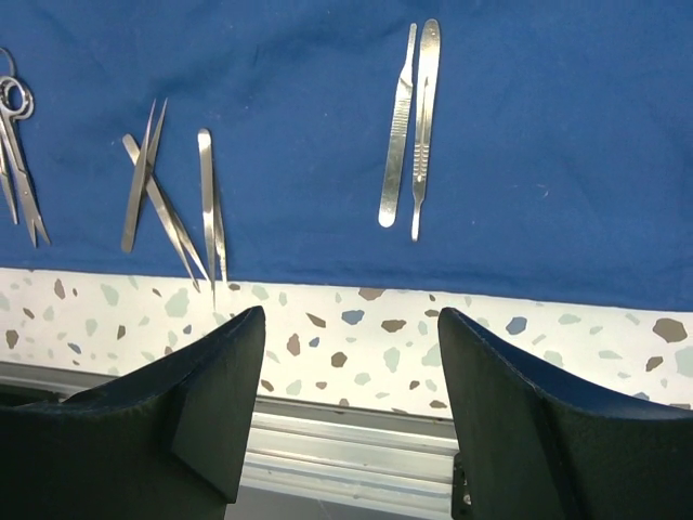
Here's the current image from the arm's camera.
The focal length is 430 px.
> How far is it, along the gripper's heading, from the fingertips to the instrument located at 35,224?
181mm.
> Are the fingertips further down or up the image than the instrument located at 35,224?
Down.
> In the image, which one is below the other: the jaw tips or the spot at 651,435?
The spot at 651,435.
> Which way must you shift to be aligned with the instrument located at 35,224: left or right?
Left.
